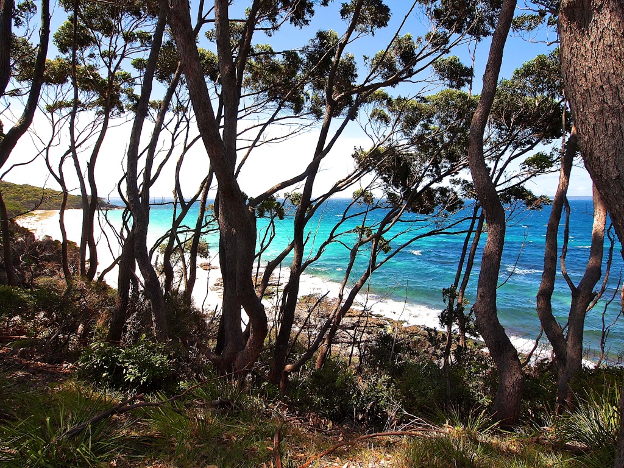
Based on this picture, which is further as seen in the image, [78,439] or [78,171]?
[78,171]

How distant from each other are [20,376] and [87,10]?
25.5 ft

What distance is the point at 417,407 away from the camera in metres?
5.04

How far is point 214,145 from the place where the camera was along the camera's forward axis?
10.0ft

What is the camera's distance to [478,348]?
26.1ft

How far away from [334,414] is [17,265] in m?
8.96

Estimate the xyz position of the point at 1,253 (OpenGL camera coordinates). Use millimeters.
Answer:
(-8272, -528, -9180)

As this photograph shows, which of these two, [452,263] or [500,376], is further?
[452,263]

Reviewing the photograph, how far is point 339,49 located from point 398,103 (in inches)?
115

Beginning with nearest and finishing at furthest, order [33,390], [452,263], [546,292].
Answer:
[33,390]
[546,292]
[452,263]

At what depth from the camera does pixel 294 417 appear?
4.19 m

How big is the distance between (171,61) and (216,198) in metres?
4.03

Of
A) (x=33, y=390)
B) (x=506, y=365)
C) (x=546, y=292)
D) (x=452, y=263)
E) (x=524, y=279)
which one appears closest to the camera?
(x=33, y=390)

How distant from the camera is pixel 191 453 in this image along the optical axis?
2.52 metres

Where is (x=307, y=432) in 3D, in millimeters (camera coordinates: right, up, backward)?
(-46, -2005, -3473)

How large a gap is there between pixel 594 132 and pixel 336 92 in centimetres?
573

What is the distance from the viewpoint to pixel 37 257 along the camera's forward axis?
9266mm

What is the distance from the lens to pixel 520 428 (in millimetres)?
3635

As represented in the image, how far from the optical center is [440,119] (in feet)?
27.3

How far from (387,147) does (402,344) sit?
4.42 m

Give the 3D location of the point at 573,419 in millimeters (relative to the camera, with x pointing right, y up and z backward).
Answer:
(2413, -1710, -3176)

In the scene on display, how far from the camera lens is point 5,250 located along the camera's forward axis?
22.7 feet

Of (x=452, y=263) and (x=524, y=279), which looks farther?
(x=452, y=263)
